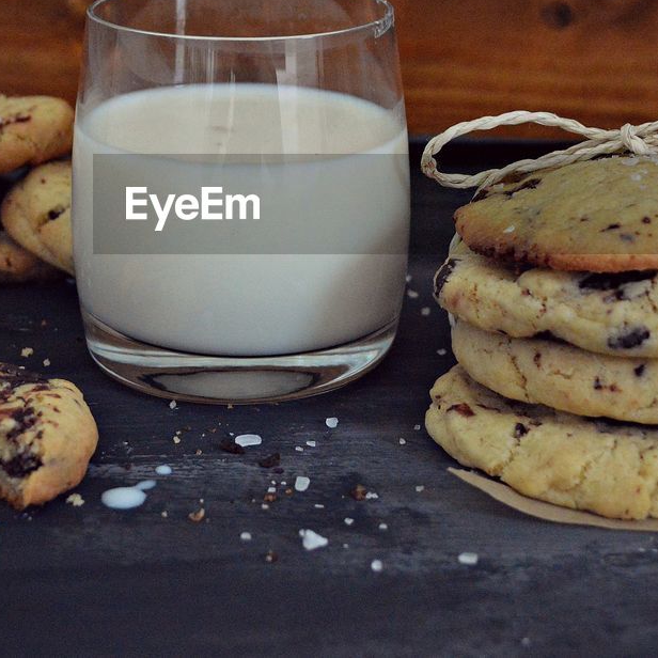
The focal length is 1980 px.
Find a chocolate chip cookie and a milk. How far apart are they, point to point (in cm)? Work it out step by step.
Chocolate chip cookie: pixel (644, 456), depth ≈ 41.2 cm
Milk: pixel (288, 204), depth ≈ 44.5 cm
Difference in the image plane ≈ 9.1 cm
Depth difference = 44.5 - 41.2 = 3.3 cm
Total distance = √(difference in the image plane² + depth difference²) = √(9.1² + 3.3²) = 9.7 cm
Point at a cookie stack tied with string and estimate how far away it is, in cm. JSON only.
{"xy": [653, 316], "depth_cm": 40.5}
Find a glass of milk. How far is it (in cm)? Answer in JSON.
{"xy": [239, 187], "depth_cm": 44.1}
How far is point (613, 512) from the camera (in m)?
0.41
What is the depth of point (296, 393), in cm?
46.6
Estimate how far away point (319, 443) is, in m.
0.44
